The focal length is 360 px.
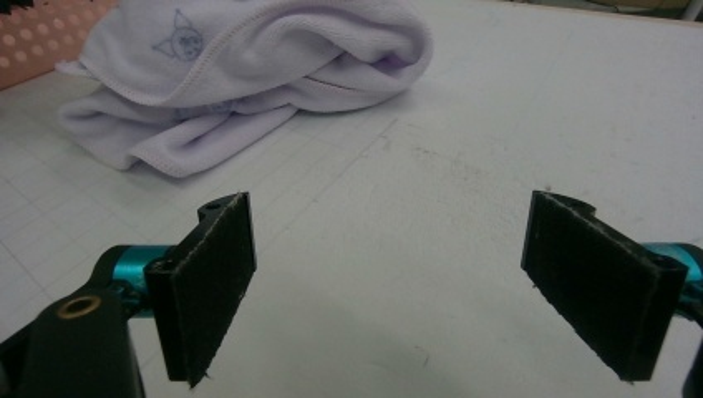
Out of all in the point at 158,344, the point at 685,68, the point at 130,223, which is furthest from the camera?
the point at 685,68

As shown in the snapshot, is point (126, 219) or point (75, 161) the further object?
point (75, 161)

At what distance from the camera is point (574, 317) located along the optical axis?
8.0 centimetres

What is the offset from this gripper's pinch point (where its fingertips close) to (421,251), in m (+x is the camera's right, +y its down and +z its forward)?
(0.026, 0.019, 0.064)

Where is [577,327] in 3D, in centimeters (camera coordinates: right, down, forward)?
(5.0, 2.8, 7.9)

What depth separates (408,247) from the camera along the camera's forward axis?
0.178 meters

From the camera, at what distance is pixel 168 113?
0.239 m

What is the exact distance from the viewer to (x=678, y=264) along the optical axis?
0.061 metres

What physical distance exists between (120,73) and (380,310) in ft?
0.670

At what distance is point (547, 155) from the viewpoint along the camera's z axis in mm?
219

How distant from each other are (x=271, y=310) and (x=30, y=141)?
0.262 meters

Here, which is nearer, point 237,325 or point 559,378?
point 559,378

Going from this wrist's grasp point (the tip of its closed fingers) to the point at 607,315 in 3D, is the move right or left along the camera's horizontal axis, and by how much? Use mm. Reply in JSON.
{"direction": "right", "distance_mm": 41}

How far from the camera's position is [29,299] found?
0.175 metres

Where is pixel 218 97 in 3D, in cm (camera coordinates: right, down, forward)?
(-8.1, -6.2, 22.0)

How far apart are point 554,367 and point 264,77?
21.3cm

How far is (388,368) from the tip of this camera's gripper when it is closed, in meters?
0.065

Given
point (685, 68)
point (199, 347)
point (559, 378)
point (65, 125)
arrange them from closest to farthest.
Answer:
point (199, 347), point (559, 378), point (65, 125), point (685, 68)

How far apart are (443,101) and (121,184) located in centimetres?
23.0

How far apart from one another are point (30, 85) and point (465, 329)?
0.448m

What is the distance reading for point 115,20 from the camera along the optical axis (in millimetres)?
221

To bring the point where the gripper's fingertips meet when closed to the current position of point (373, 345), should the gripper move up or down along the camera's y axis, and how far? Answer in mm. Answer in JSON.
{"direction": "down", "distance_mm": 53}

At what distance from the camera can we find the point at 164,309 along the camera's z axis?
65mm

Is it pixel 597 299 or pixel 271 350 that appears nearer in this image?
pixel 597 299

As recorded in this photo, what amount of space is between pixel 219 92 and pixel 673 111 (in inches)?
11.71

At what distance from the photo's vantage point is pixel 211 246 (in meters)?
0.078

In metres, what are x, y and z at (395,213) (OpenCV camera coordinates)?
(0.024, 0.008, 0.195)
